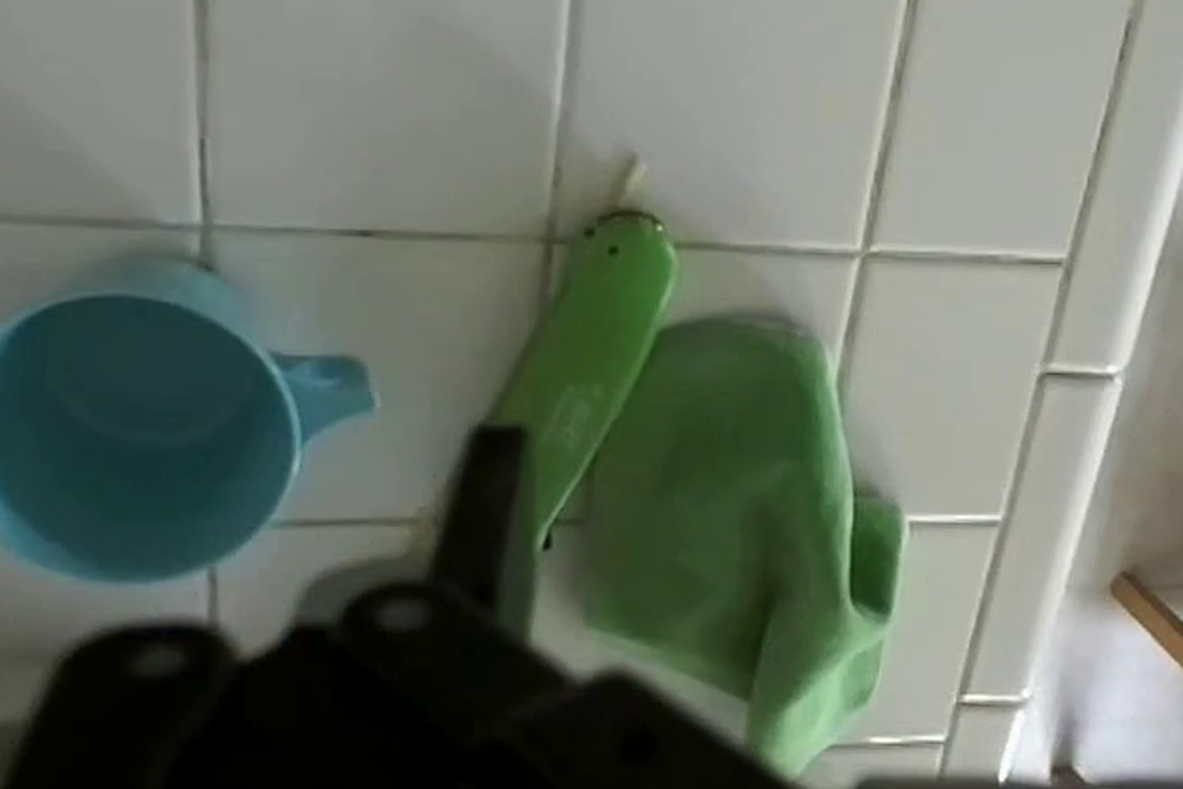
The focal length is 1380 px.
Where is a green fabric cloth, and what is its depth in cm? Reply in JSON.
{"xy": [737, 538], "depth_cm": 48.8}
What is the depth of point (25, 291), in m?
0.440
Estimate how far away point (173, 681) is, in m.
0.104
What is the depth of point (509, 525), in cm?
13.2
